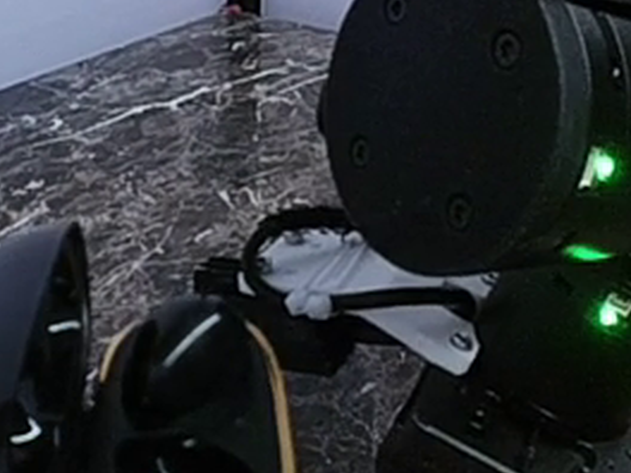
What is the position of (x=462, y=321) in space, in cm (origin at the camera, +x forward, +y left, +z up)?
(21.9, -4.0, -2.3)

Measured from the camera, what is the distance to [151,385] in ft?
0.293

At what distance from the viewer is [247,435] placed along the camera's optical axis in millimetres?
87

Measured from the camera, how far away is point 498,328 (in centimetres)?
21.4

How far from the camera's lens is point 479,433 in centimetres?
20.1

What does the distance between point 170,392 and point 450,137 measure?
0.066m

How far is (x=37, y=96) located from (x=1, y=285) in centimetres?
63.3

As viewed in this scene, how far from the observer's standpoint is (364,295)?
22.0 centimetres

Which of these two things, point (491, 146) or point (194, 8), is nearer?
point (491, 146)

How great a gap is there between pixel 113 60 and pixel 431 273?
0.680 m

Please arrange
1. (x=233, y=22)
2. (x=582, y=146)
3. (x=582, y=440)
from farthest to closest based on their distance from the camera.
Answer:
1. (x=233, y=22)
2. (x=582, y=440)
3. (x=582, y=146)

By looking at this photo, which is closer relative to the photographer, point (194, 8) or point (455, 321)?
point (455, 321)

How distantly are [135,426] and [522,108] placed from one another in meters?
0.072

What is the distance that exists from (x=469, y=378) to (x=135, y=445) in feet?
0.483

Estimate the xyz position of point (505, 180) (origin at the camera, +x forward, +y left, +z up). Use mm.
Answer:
(123, -29, 8)

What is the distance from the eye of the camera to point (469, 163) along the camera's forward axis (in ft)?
0.422

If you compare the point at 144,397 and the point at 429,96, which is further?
the point at 429,96

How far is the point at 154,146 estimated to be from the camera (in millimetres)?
589

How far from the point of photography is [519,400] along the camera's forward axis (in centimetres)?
21.1

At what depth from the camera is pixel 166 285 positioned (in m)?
0.435

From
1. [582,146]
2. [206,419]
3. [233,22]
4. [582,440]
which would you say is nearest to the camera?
[206,419]

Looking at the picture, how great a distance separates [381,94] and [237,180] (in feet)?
1.343

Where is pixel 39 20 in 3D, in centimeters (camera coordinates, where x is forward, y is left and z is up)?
(73.4, 26.2, 20.6)
